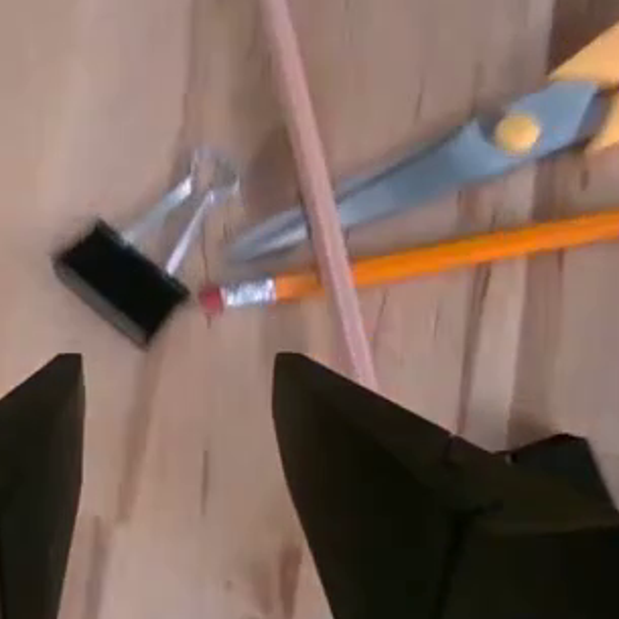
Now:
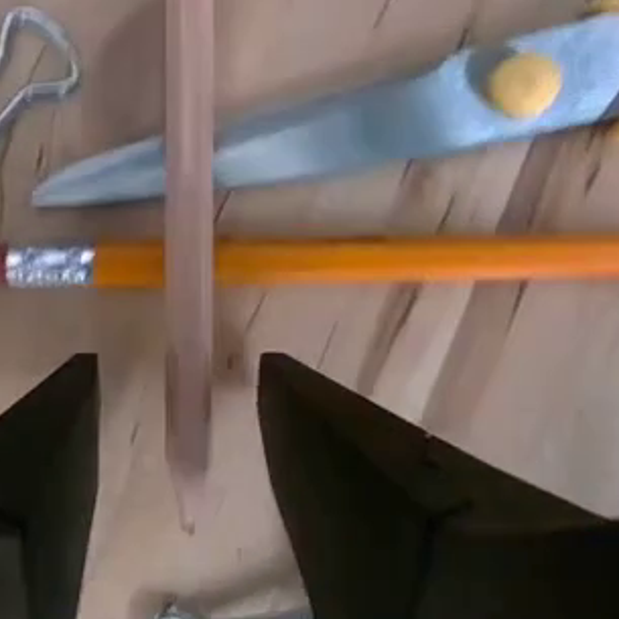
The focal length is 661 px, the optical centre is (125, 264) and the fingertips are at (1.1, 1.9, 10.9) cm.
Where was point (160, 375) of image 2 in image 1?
[331, 354]
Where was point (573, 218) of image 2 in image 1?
[578, 205]
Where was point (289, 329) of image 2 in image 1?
[409, 309]
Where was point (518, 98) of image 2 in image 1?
[516, 141]
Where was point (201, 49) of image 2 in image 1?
[312, 150]
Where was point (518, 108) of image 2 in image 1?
[518, 146]
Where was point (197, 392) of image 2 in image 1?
[363, 358]
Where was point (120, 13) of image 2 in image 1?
[256, 142]
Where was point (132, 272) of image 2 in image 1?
[298, 289]
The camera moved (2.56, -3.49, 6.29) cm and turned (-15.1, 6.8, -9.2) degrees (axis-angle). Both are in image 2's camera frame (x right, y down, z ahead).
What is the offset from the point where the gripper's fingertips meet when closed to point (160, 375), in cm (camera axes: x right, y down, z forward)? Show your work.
In image 1: (331, 354)
Lens distortion: small
Corrected for the turn = (331, 354) rotated by (15.1, -6.8, 9.2) degrees = (244, 204)
Parallax in y = 204 - 375 = -171 px
Pixels from centre = 204 - 264 = -60 px
Depth = (focal length * move down - pixels from centre * move ahead) / parallax = (661 * (-3.49) - (-60) * 6.29) / (-171) = (-2306.89 - (-377.4)) / (-171) = -1929.49 / (-171) = 11.3 cm
Right of the camera = (x - centre x) * depth / focal length = (160 - 125) * 11.3 / 661 = 0.6 cm
Down from the camera = (y - centre y) * depth / focal length = (375 - 264) * 11.3 / 661 = 1.9 cm
From the fingertips = (right, down, depth) - fingertips = (0.6, 1.9, 11.3) - (1.1, 1.9, 10.9) = (-0.5, 0.0, 0.4) cm
Between the fingers? yes
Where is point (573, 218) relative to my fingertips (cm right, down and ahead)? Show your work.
In image 1: (578, 205)
Lens distortion: small
Corrected for the turn = (578, 205) rotated by (15.1, -6.8, 9.2) degrees = (504, 100)
Parallax in y = 100 - 218 = -118 px
Pixels from centre = 100 - 264 = -164 px
Depth = (focal length * move down - pixels from centre * move ahead) / parallax = (661 * (-3.49) - (-164) * 6.29) / (-118) = (-2306.89 - (-1031.56)) / (-118) = -1275.33 / (-118) = 10.8 cm
Right of the camera = (x - centre x) * depth / focal length = (573 - 125) * 10.8 / 661 = 7.3 cm
Down from the camera = (y - centre y) * depth / focal length = (218 - 264) * 10.8 / 661 = -0.8 cm
From the fingertips = (right, down, depth) - fingertips = (7.3, -0.8, 10.8) - (1.1, 1.9, 10.9) = (6.2, -2.7, -0.1) cm
Between the fingers? no
